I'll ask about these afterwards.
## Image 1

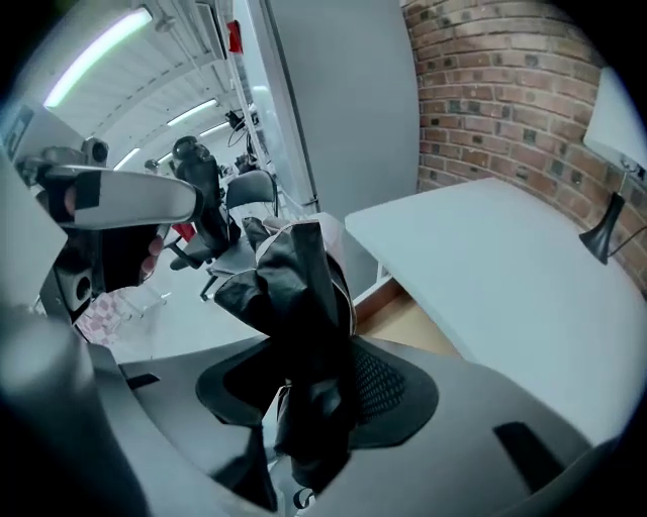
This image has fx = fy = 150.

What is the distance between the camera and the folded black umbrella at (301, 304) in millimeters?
around 81 mm
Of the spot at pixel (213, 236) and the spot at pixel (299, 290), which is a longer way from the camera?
the spot at pixel (213, 236)
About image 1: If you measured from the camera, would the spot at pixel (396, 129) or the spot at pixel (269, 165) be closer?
the spot at pixel (396, 129)
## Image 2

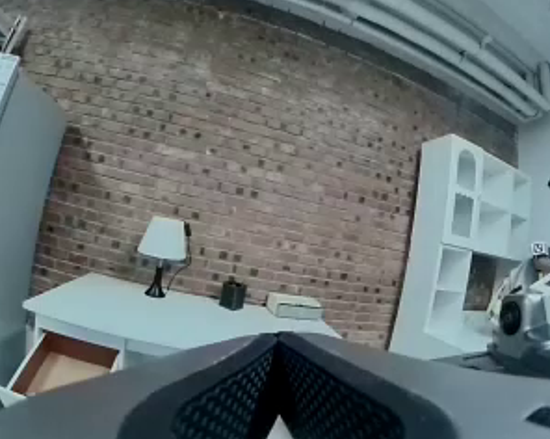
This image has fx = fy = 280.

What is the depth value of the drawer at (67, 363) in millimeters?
around 818 mm
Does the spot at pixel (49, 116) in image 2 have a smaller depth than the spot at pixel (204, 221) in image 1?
no
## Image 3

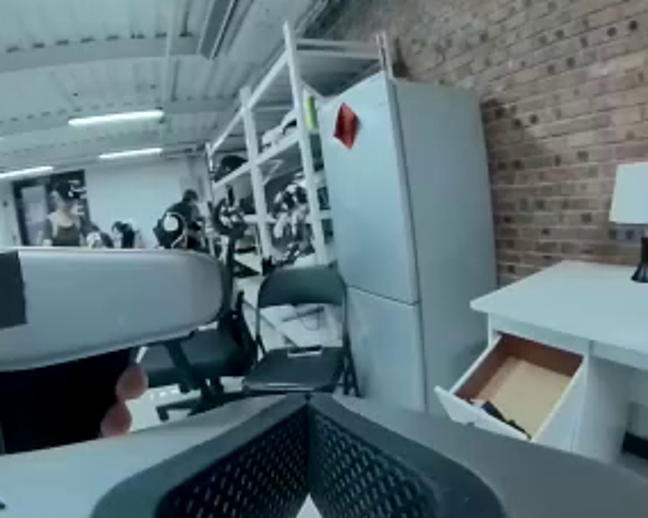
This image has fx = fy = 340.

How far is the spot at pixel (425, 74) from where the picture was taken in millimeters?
around 1650 mm
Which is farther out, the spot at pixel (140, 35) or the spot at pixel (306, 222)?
the spot at pixel (140, 35)
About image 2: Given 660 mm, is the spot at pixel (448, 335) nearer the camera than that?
no
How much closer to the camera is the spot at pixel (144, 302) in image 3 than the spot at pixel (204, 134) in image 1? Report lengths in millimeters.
2986 mm
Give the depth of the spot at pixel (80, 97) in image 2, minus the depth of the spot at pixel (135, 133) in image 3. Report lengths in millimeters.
-3115 mm
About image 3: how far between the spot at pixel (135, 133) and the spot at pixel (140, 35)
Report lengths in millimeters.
around 2060 mm
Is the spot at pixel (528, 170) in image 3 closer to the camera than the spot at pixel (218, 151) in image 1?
yes
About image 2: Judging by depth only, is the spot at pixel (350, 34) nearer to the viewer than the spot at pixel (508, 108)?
yes
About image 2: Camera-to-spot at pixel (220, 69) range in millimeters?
around 1462 mm
